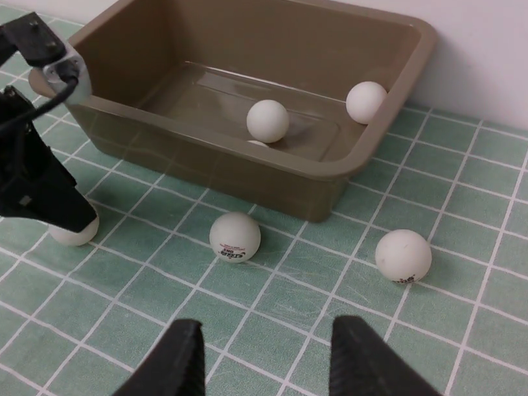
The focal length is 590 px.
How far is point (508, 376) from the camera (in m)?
0.391
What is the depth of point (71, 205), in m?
0.441
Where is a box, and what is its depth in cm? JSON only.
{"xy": [206, 45], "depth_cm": 64.5}
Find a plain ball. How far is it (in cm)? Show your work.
Pixel: (402, 251)
Opposite edges: (374, 256), (431, 256)
Span in pixels = 431 - 374 = 57 px
Real span ≈ 4.0 cm
Distance = focal length · real span / span in pixels = 590 · 4.0 / 57 = 41.4 cm
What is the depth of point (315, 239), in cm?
48.2
